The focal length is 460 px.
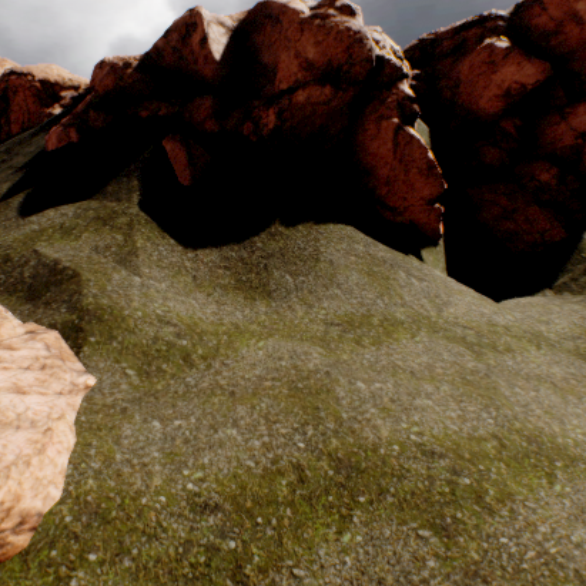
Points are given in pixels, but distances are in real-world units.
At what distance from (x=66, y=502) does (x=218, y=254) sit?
573 cm

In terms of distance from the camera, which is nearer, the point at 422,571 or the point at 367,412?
the point at 422,571

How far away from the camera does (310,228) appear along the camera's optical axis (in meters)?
10.6

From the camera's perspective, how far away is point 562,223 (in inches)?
613

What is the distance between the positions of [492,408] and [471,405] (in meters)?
0.36

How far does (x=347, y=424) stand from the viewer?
6.31 metres

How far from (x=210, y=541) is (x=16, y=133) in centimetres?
1983

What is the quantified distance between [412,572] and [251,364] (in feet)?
11.3

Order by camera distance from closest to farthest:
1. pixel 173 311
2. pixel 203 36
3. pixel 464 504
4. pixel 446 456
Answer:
pixel 464 504
pixel 446 456
pixel 173 311
pixel 203 36

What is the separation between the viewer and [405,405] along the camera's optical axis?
680 centimetres

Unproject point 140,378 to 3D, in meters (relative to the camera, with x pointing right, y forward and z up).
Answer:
(-2.30, 6.69, -1.28)

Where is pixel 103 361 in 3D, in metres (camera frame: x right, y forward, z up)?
(-2.88, 6.71, -1.03)

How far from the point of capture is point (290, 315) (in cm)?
872

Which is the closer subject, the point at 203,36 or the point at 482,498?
the point at 482,498

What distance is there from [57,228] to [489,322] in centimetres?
957

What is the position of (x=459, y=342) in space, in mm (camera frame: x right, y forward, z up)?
(3185, 9097, -960)

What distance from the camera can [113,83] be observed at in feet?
40.3

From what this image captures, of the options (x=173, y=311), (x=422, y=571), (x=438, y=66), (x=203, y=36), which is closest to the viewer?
(x=422, y=571)

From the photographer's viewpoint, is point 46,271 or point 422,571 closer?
point 422,571

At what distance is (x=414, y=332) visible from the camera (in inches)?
348

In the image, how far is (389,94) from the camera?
11.9 m

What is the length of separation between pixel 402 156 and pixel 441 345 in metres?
5.63

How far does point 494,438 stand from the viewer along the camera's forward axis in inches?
265
